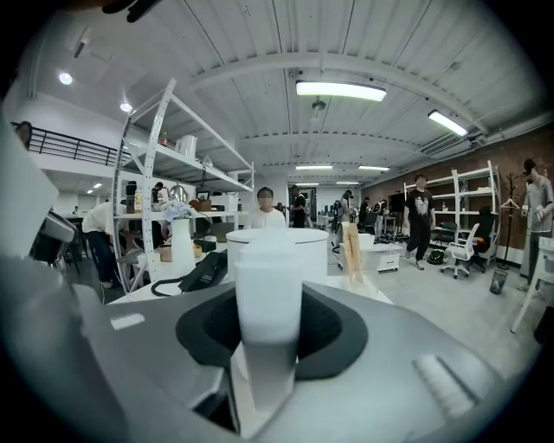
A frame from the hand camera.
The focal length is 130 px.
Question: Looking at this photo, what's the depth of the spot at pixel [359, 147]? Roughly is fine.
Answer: About 121 inches from the camera.

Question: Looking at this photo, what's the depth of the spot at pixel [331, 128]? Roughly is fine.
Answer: About 98 inches from the camera.

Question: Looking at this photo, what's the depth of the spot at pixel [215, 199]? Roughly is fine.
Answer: About 61 inches from the camera.

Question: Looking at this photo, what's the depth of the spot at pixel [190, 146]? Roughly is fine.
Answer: About 38 inches from the camera.

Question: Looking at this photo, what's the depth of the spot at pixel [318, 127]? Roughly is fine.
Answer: About 98 inches from the camera.

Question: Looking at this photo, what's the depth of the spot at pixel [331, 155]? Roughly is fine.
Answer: About 150 inches from the camera.

